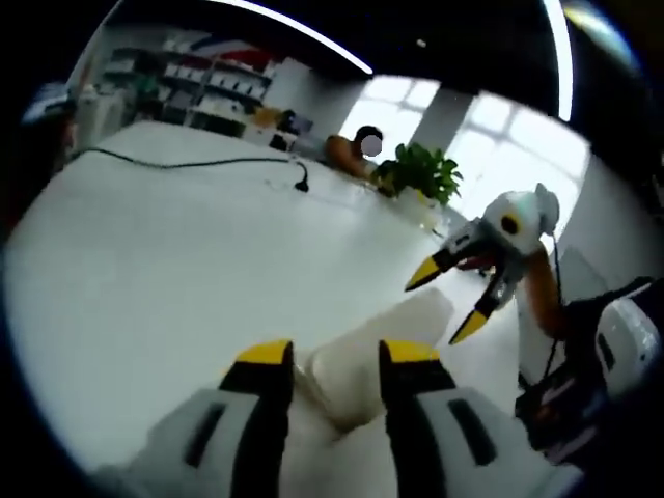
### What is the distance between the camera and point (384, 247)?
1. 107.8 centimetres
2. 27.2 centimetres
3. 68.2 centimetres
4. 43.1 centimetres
4. 43.1 centimetres

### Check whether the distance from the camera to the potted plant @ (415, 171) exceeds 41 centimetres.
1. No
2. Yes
2. Yes

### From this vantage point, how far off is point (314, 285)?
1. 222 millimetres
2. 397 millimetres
1. 222 millimetres

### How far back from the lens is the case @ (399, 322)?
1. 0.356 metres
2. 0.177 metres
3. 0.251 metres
2. 0.177 metres

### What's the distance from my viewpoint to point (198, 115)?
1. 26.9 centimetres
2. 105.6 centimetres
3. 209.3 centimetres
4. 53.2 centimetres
3. 209.3 centimetres

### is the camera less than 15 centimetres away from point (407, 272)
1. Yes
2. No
2. No

